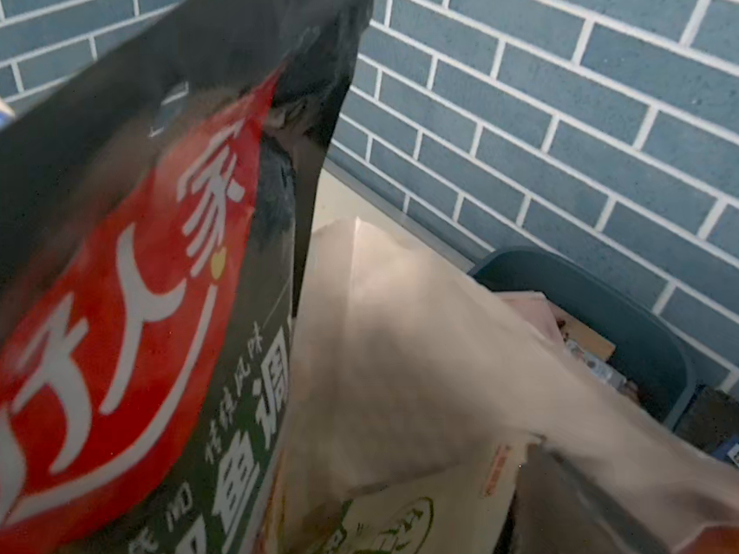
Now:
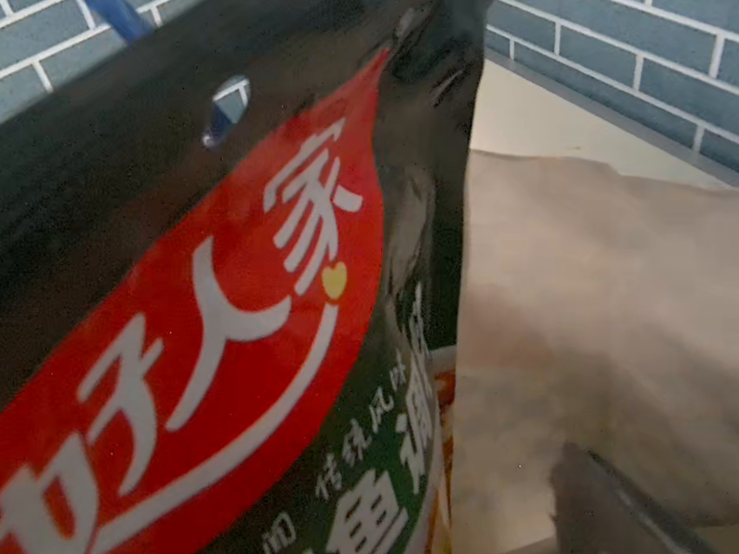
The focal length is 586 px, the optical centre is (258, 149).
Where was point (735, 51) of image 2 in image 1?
[428, 143]
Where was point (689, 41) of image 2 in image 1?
[402, 131]
